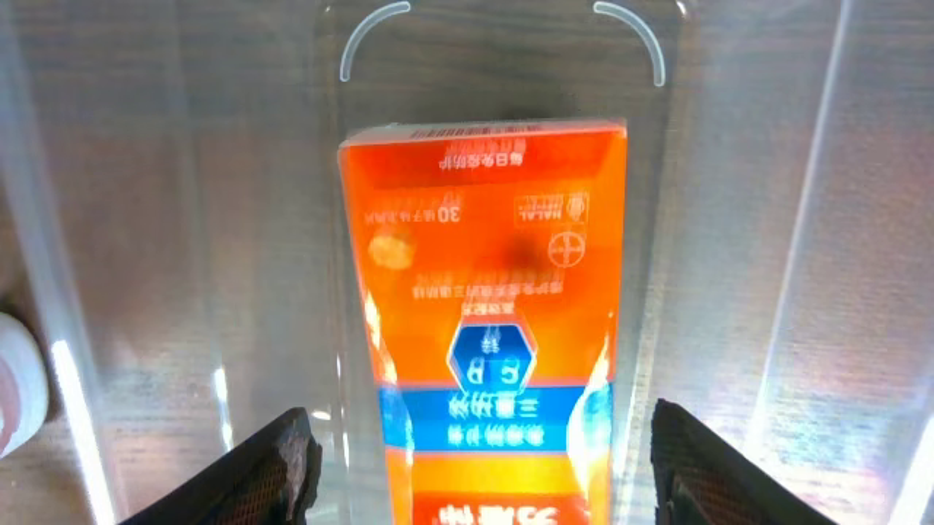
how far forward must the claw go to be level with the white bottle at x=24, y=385 approximately 8 centimeters
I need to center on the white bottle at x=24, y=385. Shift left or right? left
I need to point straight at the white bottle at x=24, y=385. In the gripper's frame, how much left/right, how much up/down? left 18 centimeters / down 5 centimeters
